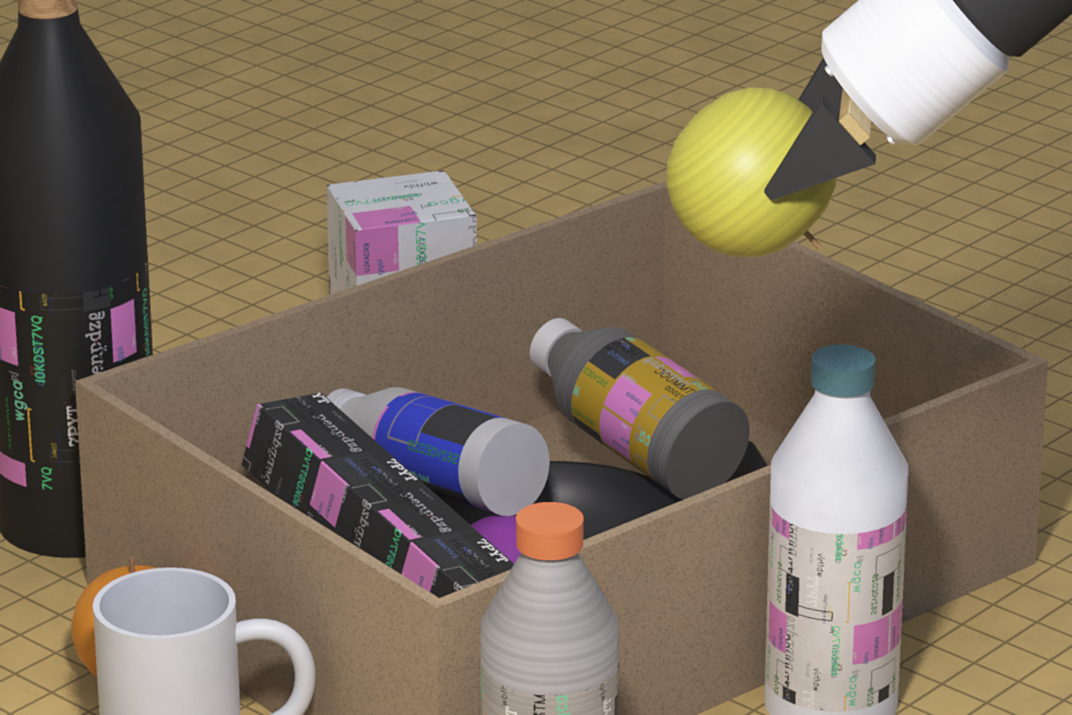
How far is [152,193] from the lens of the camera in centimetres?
247.8

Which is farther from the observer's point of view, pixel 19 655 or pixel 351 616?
pixel 19 655

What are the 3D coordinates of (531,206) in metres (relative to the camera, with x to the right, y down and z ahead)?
(-0.003, -0.096, 2.459)

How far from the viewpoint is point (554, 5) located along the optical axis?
9.115 ft

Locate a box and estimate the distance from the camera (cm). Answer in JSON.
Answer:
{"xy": [365, 495], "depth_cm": 191.0}

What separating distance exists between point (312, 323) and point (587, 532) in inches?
7.22

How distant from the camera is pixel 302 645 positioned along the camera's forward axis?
1833mm

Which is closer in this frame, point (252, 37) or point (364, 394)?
point (364, 394)

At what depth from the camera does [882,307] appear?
207.0cm

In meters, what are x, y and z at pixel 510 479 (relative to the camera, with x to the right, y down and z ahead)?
(-0.013, 0.062, 1.958)

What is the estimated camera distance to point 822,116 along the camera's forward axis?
1.579 metres

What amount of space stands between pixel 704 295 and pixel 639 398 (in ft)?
0.638

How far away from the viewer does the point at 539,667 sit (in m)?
1.711

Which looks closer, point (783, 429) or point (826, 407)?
point (826, 407)

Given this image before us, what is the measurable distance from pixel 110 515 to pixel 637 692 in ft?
0.986

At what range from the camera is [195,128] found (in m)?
2.575

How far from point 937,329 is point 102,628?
1.630ft

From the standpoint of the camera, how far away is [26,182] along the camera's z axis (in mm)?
1954
